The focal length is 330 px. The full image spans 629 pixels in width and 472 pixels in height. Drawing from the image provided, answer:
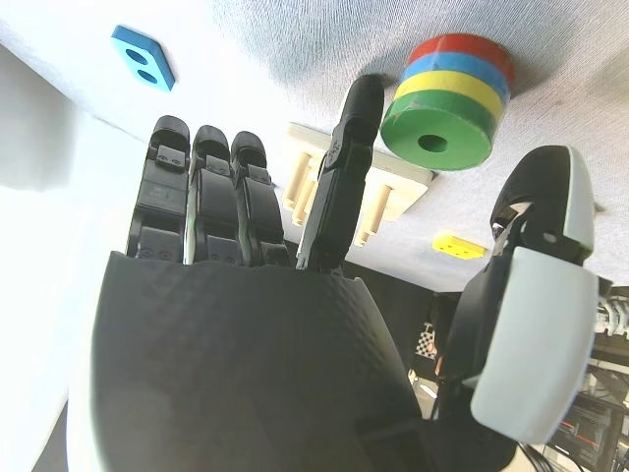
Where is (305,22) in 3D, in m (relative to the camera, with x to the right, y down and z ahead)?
(-0.008, -0.101, 0.138)

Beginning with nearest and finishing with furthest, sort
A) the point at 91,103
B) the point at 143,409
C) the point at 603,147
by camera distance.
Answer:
1. the point at 143,409
2. the point at 603,147
3. the point at 91,103

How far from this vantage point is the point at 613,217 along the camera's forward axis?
207mm

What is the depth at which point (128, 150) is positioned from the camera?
1.356 ft

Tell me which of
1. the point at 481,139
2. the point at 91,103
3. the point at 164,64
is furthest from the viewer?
the point at 91,103

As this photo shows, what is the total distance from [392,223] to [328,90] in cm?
22.5

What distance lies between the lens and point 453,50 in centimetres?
11.4

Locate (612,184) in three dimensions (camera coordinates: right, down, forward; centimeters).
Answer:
(15.8, -4.1, 17.4)

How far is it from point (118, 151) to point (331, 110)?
1.122ft

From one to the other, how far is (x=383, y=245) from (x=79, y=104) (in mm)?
430

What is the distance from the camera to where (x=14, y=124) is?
0.334 m

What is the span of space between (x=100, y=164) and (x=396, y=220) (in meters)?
0.375

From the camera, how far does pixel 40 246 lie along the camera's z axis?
0.411m

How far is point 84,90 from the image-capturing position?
30.8 centimetres

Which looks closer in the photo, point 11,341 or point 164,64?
point 164,64

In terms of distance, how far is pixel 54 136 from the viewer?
36.7cm

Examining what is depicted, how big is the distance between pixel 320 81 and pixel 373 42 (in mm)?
44

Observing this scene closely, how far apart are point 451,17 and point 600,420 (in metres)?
2.351

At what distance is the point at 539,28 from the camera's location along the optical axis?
10.5cm

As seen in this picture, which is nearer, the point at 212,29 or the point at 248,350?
the point at 248,350

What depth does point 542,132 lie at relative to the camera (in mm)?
154

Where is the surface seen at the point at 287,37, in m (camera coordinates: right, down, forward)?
(-0.017, -0.103, 0.151)

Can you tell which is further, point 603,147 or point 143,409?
point 603,147
